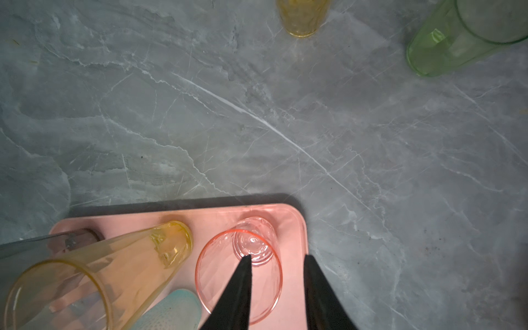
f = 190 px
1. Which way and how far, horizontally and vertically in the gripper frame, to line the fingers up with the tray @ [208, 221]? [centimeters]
9.6 to the left / 10.9 down
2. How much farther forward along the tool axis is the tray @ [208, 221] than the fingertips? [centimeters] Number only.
14.1
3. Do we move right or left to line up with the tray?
left
